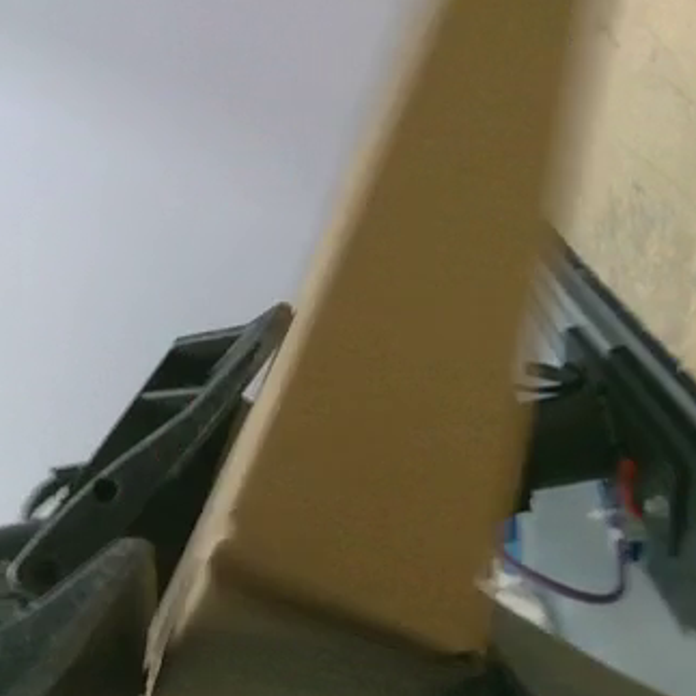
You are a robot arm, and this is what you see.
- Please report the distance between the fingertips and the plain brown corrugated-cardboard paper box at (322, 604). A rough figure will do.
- About 7 cm.
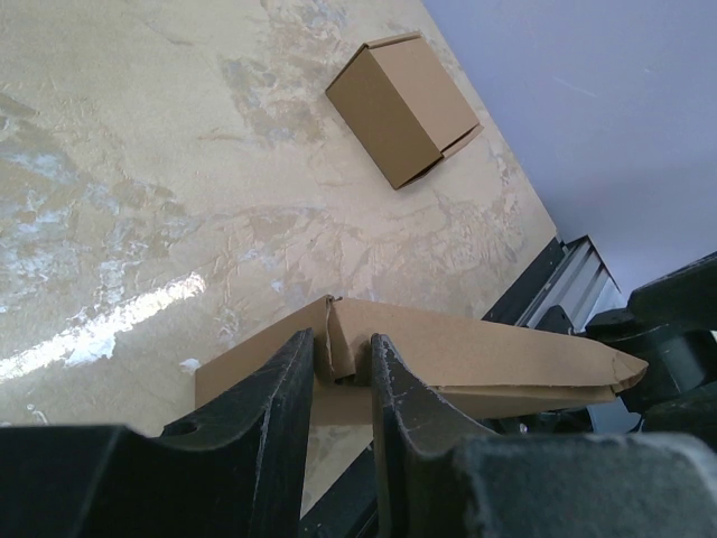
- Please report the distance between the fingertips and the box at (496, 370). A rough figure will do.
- About 8 cm.
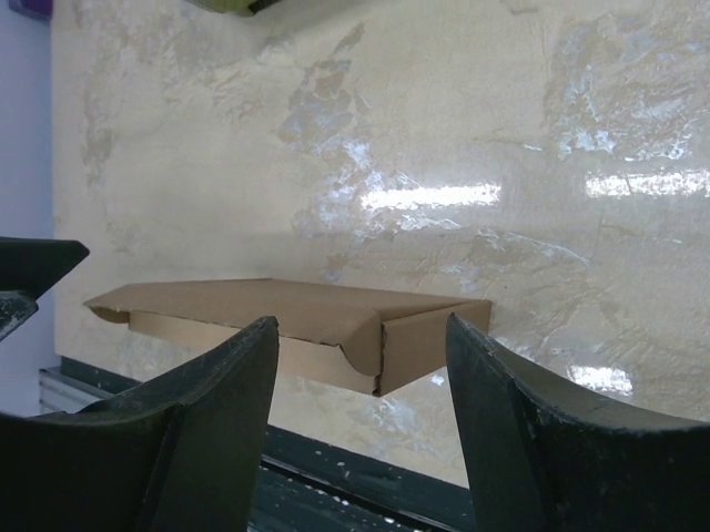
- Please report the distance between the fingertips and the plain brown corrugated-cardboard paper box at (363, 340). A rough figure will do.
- About 2 cm.
